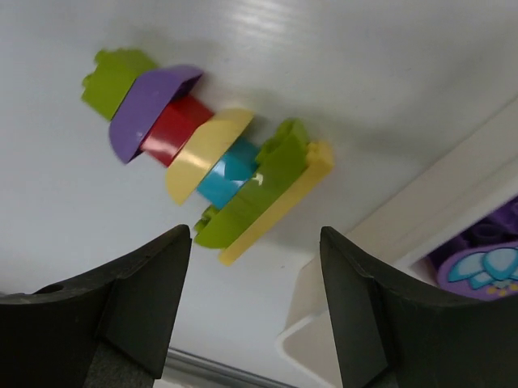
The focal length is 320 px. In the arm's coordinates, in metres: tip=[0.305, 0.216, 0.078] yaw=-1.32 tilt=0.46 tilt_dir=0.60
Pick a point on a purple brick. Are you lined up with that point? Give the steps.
Purple brick: at (159, 86)
Where the gripper would land: (265, 202)
Error right in the image ≈ -0.054 m
Error up in the image ≈ 0.060 m
Image right, in the arm's axes = (cos(yaw), sin(yaw)) = (cos(-1.32), sin(-1.32)) = (0.248, -0.969)
Image up, in the arm's axes = (-sin(yaw), cos(yaw)) = (0.969, 0.248)
Move = error right * image right + error up * image up = -0.054 * (0.248, -0.969) + 0.060 * (0.969, 0.248) = (0.045, 0.067) m
Goal = tip + move = (0.305, 0.216) + (0.045, 0.067) = (0.350, 0.283) m
Distance to move = sqrt(0.045^2 + 0.067^2) = 0.081 m
Lined up (within 0.02 m)? 0.081 >= 0.02, so no
